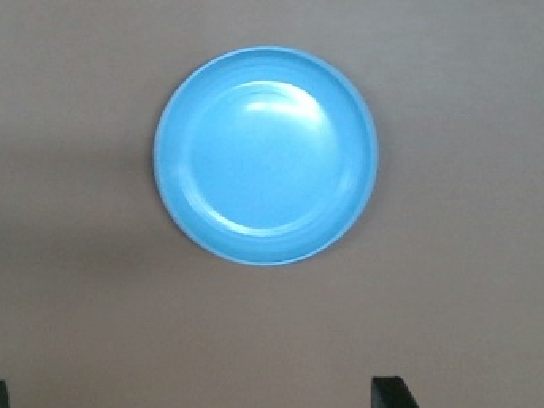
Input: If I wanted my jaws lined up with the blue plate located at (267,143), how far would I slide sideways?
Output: right by 46 mm
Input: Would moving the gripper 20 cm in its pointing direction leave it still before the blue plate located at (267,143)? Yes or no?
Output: yes
